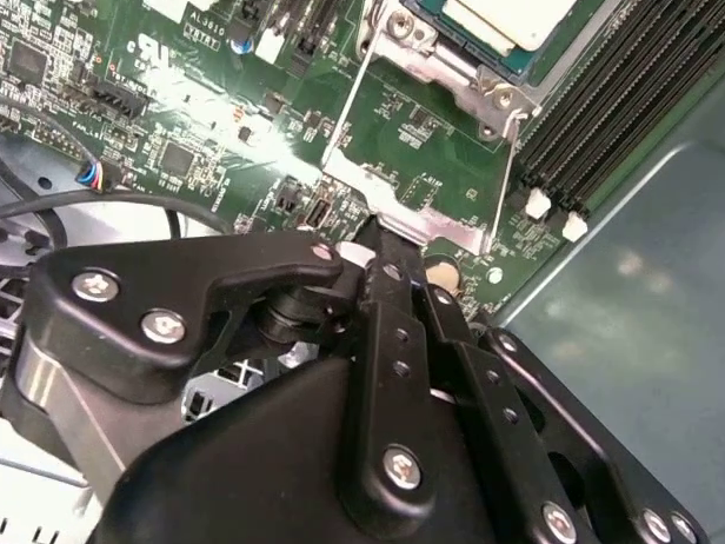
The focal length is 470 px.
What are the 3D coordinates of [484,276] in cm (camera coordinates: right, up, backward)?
(5.7, -0.2, -22.0)

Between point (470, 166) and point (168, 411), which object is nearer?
point (168, 411)

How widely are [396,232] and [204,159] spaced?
0.284ft

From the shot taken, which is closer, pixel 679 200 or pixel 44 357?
pixel 44 357

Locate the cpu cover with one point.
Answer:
[425,220]

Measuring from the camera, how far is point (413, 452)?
66 mm

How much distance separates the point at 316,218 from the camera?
19.8 centimetres

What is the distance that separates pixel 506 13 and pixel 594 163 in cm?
7.2

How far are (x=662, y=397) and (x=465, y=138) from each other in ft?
0.369

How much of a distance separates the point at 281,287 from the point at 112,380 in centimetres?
4.7

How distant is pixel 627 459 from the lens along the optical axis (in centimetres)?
9.6

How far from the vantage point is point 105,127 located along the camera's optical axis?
178 millimetres

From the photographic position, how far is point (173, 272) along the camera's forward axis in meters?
0.081

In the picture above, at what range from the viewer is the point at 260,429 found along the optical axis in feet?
0.214

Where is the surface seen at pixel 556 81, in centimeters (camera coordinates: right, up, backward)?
(7.1, 7.0, -17.1)

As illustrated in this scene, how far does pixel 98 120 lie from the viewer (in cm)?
17.6

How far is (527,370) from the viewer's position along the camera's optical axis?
112mm

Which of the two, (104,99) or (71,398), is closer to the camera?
(71,398)
